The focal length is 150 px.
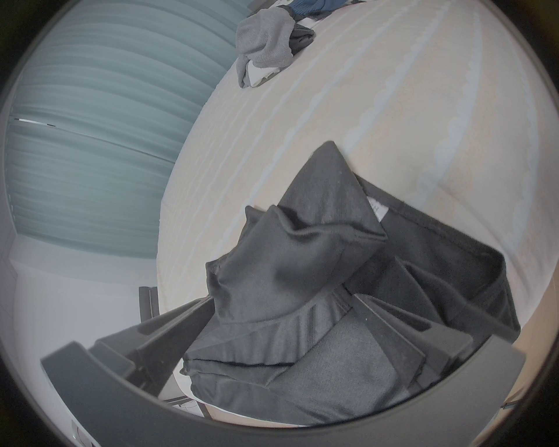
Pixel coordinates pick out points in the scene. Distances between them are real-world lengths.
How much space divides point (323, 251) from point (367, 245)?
34 millimetres

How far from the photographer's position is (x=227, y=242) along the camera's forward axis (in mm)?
229

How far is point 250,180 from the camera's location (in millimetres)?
216

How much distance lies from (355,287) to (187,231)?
0.439 metres

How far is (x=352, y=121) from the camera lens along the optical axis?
125mm

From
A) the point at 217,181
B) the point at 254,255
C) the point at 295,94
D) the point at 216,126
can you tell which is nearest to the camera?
the point at 254,255

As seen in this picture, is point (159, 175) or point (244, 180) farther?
point (159, 175)

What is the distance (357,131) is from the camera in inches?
4.72

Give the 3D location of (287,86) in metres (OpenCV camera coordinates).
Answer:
(0.015, -0.237, 0.204)

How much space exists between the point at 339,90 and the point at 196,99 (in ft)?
4.762

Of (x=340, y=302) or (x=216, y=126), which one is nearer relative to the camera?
(x=340, y=302)

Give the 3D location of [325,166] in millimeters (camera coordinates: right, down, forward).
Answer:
(42, -52, 128)

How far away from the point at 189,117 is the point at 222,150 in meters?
1.239

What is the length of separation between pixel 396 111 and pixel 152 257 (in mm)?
2961

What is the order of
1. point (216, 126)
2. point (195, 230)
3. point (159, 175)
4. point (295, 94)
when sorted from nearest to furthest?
point (295, 94) < point (195, 230) < point (216, 126) < point (159, 175)

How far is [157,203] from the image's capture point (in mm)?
1462

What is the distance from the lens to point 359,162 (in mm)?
117

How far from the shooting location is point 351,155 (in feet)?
0.402

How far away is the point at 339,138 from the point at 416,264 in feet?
0.420

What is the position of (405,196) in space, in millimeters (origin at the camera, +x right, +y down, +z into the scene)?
(92, -20, 89)

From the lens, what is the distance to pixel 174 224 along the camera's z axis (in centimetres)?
56.0

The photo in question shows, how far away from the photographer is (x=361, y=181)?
11.1cm

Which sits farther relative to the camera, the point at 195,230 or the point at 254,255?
the point at 195,230
